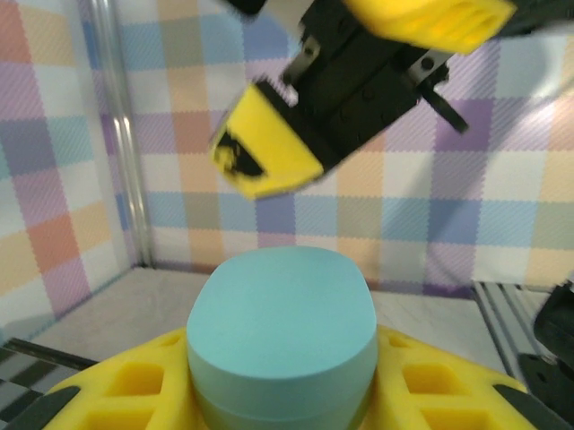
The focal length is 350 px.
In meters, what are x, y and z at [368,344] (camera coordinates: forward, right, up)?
(0.062, 0.015, -0.023)

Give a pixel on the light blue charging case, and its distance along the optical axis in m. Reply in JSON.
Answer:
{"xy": [282, 332], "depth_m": 0.064}

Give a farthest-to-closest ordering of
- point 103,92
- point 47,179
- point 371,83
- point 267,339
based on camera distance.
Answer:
point 103,92 > point 47,179 > point 371,83 > point 267,339

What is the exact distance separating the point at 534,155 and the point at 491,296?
0.26 metres

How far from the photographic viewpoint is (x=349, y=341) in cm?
6.1

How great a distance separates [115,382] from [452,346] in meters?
0.55

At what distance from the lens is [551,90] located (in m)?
0.56

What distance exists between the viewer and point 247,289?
8.1 cm

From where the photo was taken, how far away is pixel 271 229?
77.3cm

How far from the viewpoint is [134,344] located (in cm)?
54.5

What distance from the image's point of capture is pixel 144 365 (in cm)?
6.8

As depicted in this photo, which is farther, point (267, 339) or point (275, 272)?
point (275, 272)

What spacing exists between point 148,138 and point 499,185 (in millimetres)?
714

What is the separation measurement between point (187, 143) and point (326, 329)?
75.4cm

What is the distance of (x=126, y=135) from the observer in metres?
0.77

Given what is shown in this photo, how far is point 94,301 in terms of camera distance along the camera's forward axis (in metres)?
0.68

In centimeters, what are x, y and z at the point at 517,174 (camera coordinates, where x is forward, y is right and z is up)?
(60.4, 40.9, 7.3)

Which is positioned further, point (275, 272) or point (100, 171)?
point (100, 171)
